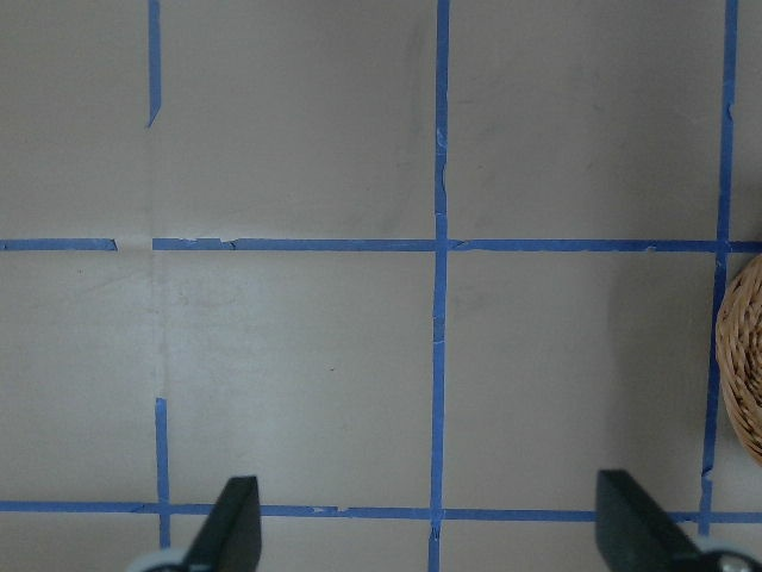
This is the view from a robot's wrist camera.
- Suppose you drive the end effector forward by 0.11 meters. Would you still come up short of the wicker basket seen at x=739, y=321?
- Yep
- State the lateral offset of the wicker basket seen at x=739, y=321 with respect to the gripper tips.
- Right: 245 millimeters
